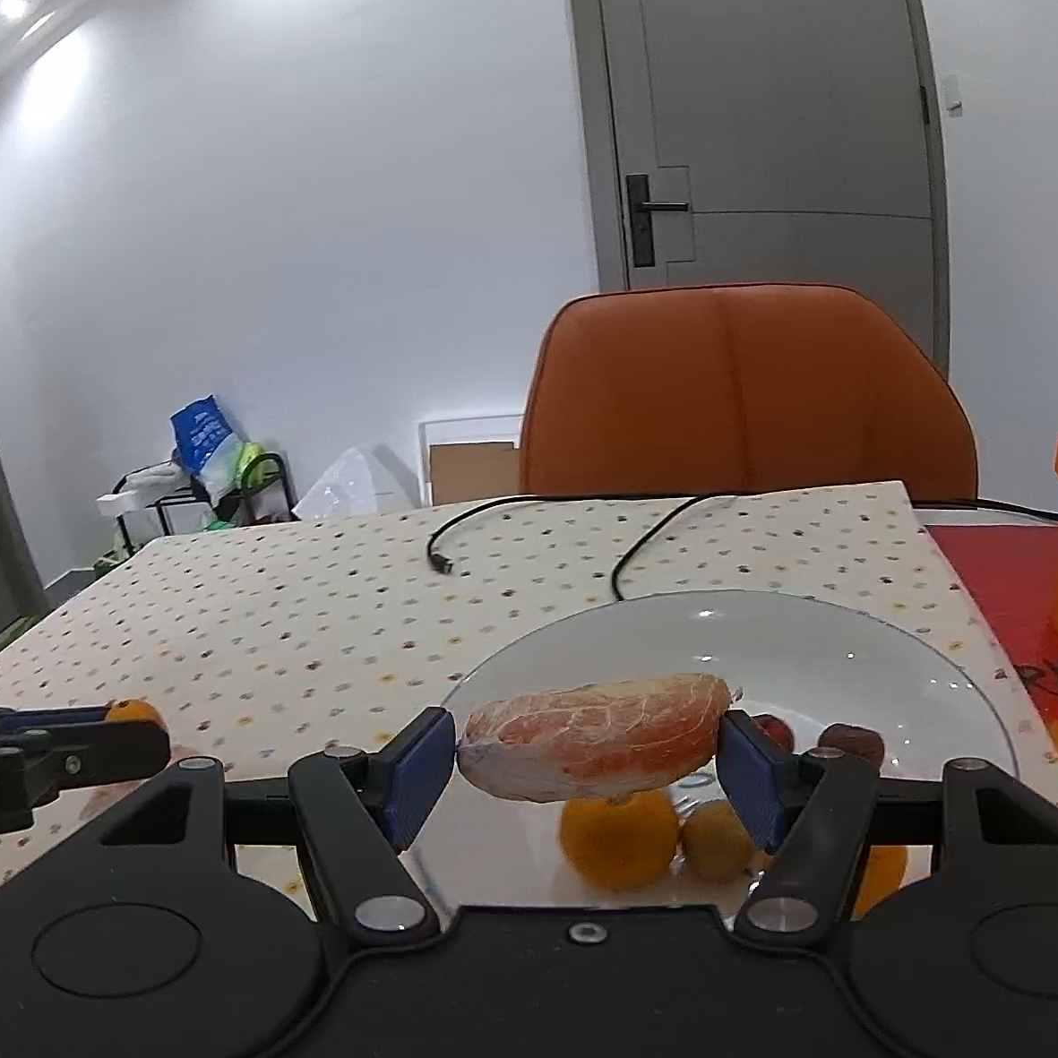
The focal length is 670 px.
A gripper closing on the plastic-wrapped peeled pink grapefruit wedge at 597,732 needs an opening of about 2.3 centimetres.
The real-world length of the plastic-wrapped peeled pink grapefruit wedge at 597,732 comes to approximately 5.1 centimetres.
